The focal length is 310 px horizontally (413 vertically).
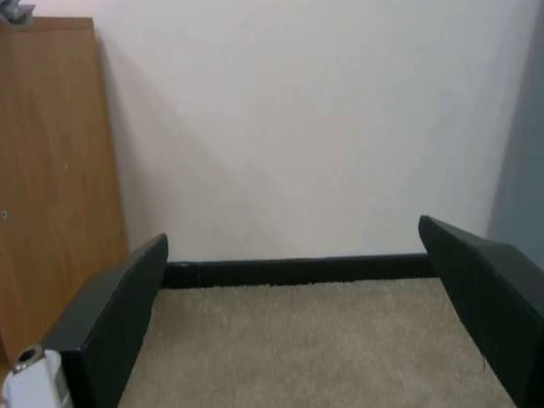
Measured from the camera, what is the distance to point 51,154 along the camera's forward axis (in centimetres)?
43.4

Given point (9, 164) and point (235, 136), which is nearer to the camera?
point (9, 164)

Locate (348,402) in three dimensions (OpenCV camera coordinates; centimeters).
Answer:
(13.4, 26.0, 53.9)

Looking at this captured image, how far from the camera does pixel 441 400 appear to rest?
54.6 centimetres

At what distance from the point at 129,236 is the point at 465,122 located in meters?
0.764

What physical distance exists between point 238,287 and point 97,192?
0.344 m

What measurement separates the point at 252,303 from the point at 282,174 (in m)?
0.231

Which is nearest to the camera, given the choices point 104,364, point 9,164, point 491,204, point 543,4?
point 104,364

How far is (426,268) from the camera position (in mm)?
766

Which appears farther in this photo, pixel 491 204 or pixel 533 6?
pixel 491 204

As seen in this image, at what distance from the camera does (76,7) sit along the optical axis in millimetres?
550

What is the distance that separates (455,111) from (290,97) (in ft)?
1.152

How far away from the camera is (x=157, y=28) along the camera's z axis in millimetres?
570

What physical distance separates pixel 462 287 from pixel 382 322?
0.627 metres

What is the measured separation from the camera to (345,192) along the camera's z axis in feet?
2.285

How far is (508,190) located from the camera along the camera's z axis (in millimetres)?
685

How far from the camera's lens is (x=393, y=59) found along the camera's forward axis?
24.12 inches

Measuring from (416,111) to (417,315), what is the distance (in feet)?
1.099

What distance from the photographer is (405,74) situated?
0.623m

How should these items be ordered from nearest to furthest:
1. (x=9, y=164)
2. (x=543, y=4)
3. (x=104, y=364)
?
(x=104, y=364), (x=9, y=164), (x=543, y=4)

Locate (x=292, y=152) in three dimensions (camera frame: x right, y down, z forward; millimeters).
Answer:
(43, -82, 660)

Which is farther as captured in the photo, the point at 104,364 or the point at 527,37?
the point at 527,37

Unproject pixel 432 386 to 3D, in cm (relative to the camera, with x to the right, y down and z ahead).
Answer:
(29.3, 25.1, 56.4)
